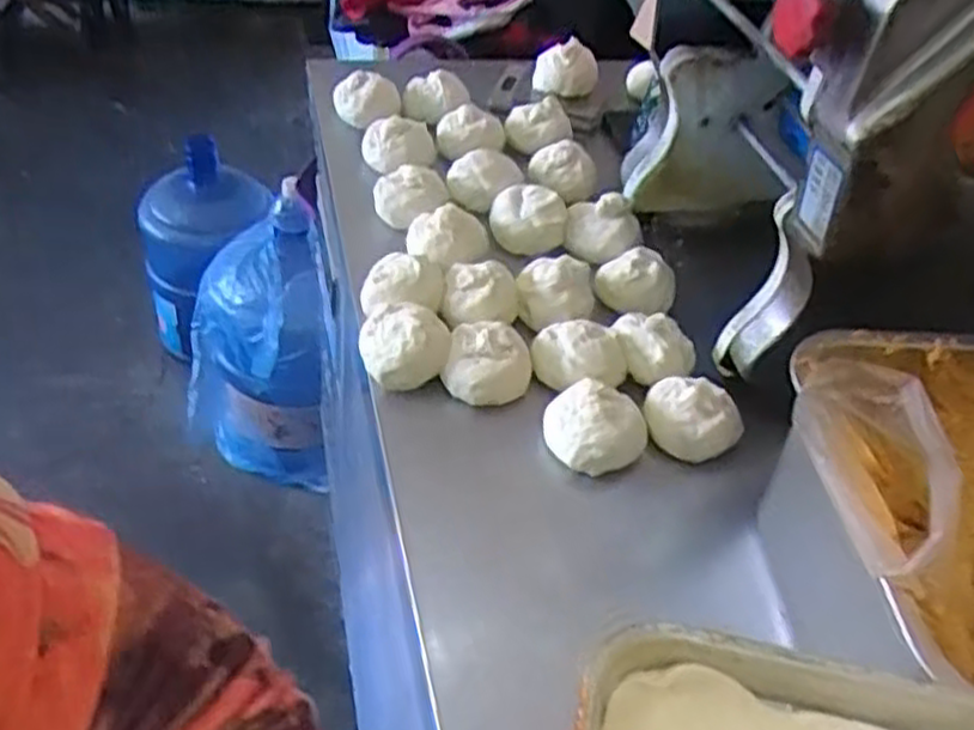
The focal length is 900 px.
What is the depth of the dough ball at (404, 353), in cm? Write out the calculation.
Edges: (358, 346), (450, 346)
Physical size ~ 7.2 cm
Apparent size = 450 - 358 = 92 px
Depth = focal length * physical size / apparent size = 900 * 7.2 / 92 = 70.4 cm
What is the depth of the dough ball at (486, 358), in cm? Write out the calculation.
Edges: (440, 372), (532, 372)
Physical size ~ 7.1 cm
Apparent size = 532 - 440 = 92 px
Depth = focal length * physical size / apparent size = 900 * 7.1 / 92 = 69.5 cm
